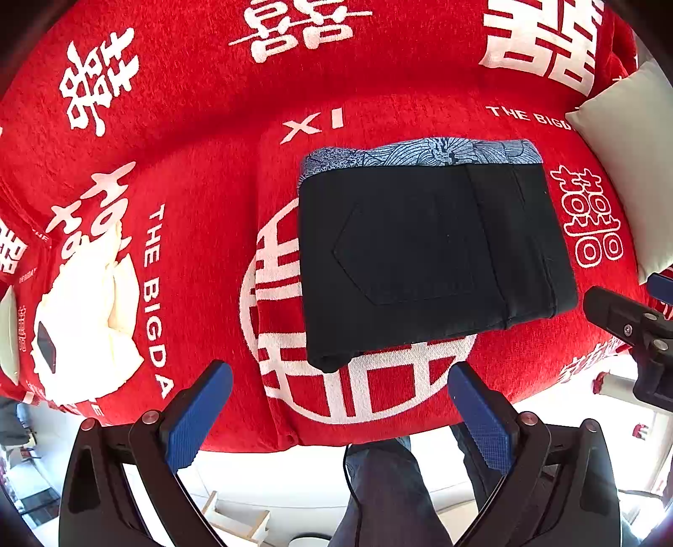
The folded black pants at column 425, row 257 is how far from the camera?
21.1 centimeters
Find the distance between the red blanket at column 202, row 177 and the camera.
35.0 centimeters
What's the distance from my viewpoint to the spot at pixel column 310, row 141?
33.9 centimeters
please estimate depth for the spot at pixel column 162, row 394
29.0 centimeters
